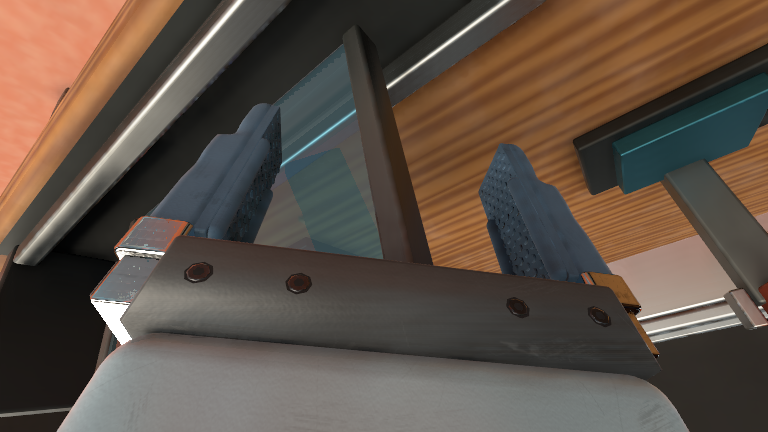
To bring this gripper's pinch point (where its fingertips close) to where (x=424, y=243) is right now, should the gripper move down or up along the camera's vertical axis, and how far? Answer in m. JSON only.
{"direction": "down", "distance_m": 0.038}

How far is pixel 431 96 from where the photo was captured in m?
0.22

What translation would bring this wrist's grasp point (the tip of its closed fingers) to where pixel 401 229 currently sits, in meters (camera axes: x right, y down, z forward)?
(0.003, 0.033, -0.051)

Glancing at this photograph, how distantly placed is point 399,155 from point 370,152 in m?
0.01

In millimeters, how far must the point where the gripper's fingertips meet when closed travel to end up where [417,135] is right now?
110

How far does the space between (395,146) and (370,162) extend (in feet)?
0.04

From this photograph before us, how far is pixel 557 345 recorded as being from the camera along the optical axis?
6.1 centimetres

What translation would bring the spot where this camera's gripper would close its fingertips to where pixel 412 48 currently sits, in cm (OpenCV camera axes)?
(1.4, -6.5, 3.5)

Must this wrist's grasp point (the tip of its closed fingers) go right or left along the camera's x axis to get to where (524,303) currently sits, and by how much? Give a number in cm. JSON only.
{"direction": "right", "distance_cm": 2.7}

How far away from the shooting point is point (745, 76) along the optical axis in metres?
0.24

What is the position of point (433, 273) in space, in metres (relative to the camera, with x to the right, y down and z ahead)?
(0.010, 0.012, 0.069)

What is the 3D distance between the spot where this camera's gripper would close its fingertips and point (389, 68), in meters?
0.07

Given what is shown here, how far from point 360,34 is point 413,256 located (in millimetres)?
110

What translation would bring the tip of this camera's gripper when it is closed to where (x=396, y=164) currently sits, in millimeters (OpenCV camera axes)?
(2, 11, -34)

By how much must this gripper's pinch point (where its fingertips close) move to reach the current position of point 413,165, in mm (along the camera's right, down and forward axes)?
(23, -15, 134)

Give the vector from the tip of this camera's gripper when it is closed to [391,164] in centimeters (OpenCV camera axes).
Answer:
(0.1, 1.1, -3.8)

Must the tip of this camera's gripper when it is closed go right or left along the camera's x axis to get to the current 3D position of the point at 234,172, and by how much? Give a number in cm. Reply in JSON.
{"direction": "left", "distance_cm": 4.7}

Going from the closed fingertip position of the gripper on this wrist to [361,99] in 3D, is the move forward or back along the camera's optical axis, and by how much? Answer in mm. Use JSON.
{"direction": "back", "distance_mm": 19}

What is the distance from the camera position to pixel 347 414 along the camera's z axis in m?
0.05

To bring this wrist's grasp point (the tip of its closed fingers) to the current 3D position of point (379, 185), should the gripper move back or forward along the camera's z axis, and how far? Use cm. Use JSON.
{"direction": "back", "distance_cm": 4.0}
